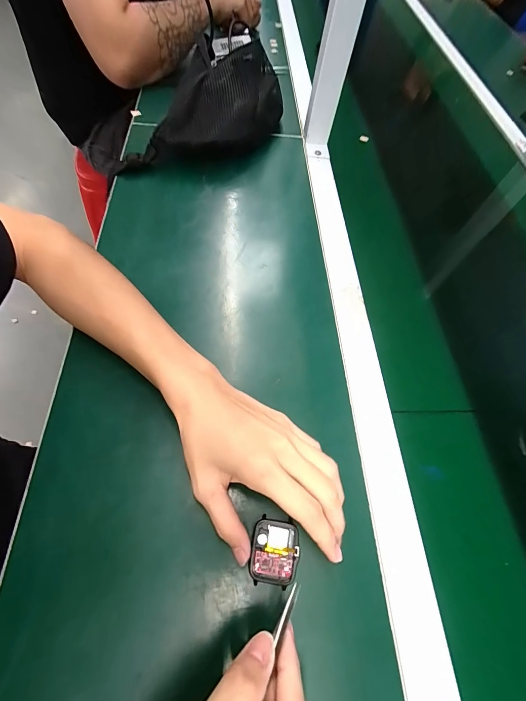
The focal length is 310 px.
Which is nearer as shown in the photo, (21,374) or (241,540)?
(241,540)

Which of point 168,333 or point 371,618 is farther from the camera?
point 371,618

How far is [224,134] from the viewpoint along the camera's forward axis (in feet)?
1.590

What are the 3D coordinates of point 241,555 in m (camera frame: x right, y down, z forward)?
(-0.017, 0.163, 0.239)

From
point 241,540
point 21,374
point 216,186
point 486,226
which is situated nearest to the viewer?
point 241,540

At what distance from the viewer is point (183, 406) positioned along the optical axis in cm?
26.2

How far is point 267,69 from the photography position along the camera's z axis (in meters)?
0.554

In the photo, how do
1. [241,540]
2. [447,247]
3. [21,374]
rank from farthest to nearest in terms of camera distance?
[21,374] → [447,247] → [241,540]

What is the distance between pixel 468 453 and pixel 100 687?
0.386 m

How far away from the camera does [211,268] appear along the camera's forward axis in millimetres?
403

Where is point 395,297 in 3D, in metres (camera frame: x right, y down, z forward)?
(0.297, -0.116, 0.700)

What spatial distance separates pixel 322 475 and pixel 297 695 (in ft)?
0.406

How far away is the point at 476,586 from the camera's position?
0.324 metres

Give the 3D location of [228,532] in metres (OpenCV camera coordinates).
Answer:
(-0.027, 0.143, 0.238)

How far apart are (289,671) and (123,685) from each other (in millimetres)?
124

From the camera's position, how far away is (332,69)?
17.93 inches

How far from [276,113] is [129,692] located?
72.8cm

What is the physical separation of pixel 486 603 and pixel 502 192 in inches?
29.11

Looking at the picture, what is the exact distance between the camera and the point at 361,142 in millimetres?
593

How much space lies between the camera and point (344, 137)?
0.556 metres

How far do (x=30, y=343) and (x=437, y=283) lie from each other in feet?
4.658

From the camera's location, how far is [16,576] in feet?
0.782

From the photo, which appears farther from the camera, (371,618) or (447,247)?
(447,247)
